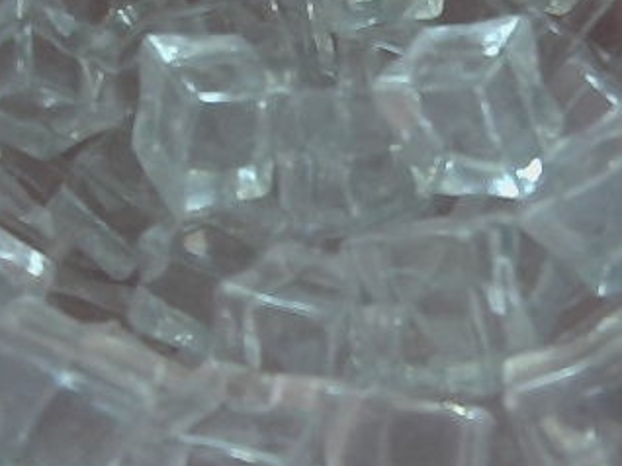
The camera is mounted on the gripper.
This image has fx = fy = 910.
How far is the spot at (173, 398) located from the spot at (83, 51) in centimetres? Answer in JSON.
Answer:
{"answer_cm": 7.0}
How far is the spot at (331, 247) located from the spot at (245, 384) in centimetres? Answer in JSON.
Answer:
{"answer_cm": 3.3}
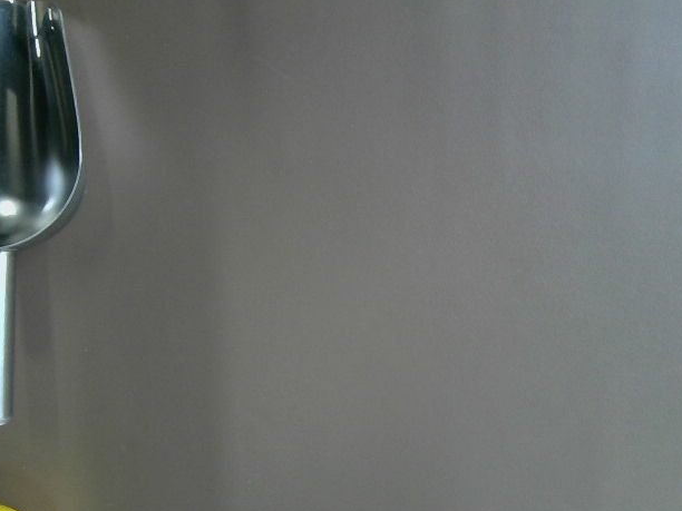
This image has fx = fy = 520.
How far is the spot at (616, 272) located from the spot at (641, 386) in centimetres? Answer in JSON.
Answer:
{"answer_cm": 8.1}
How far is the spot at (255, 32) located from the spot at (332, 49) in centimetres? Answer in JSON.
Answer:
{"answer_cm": 4.7}
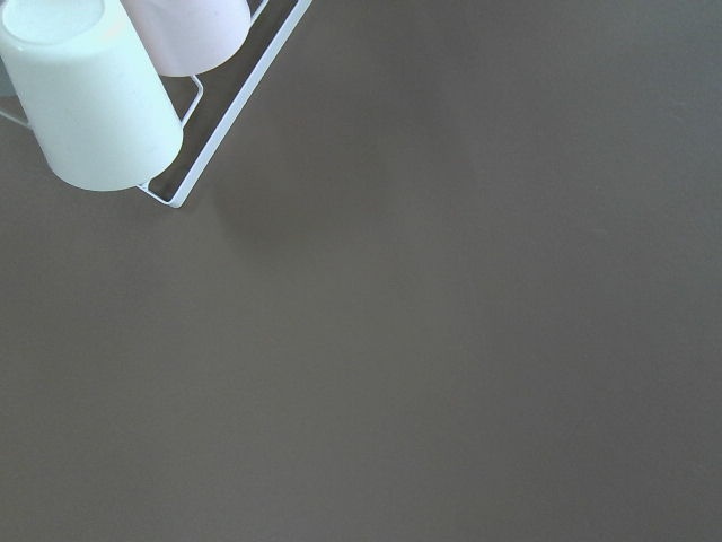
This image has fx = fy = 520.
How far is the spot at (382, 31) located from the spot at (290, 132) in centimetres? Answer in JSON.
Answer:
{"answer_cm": 9.8}
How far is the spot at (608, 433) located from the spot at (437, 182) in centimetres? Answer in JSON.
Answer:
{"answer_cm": 20.0}
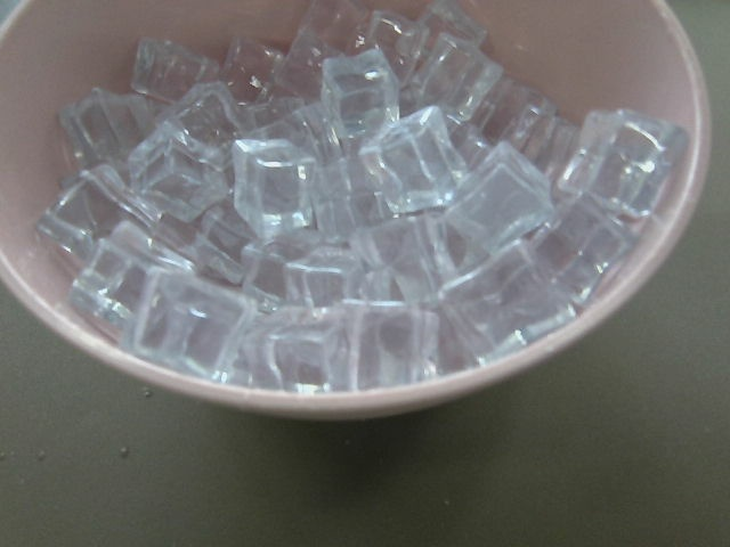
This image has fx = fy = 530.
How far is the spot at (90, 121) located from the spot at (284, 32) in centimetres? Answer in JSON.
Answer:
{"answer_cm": 9.0}
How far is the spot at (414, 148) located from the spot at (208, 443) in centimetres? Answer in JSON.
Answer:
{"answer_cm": 12.7}
